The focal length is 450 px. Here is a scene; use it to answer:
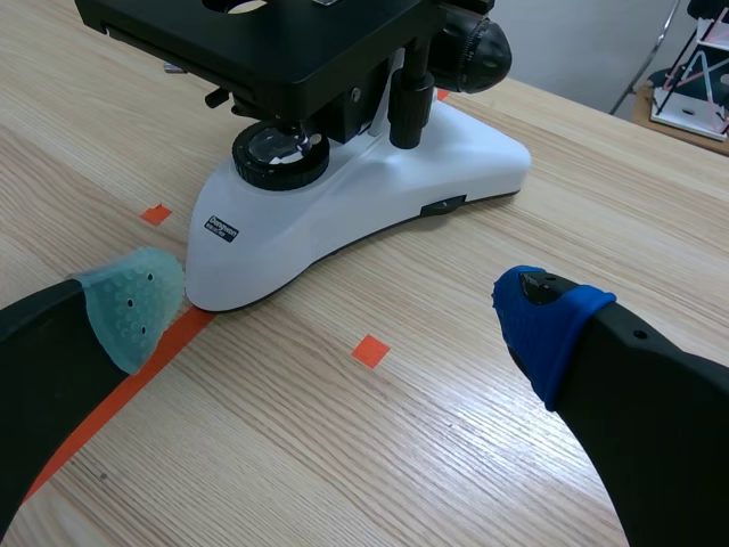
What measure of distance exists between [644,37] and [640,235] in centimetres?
109.6

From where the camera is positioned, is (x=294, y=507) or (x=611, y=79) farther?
(x=611, y=79)

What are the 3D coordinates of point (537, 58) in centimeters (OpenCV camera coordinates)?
(48.4, -62.3, 129.4)

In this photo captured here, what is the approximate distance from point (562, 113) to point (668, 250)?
0.20 m

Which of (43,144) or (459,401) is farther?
(43,144)

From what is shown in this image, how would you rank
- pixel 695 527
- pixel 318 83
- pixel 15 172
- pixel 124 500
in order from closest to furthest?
pixel 695 527
pixel 318 83
pixel 124 500
pixel 15 172

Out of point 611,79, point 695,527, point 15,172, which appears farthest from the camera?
point 611,79

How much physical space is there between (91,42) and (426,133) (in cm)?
44.1

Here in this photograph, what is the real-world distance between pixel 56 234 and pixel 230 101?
21.3cm

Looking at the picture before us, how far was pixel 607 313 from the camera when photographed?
0.09 m

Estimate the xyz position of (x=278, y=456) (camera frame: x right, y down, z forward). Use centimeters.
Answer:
(-5.5, 11.0, 26.3)

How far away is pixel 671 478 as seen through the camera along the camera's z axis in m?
0.07

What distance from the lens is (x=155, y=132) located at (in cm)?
43.0

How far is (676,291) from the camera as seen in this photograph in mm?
351

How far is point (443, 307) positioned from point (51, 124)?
1.361 ft

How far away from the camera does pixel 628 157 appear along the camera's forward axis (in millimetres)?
446

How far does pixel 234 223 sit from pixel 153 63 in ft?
1.10

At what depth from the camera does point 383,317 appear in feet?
1.06

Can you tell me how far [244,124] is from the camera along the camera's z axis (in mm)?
445

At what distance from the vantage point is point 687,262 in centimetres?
36.9

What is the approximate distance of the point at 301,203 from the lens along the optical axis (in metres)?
0.29

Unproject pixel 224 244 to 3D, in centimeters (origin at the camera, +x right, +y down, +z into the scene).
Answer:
(-9.4, -1.7, 28.6)

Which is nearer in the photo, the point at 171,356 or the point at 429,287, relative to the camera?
the point at 171,356
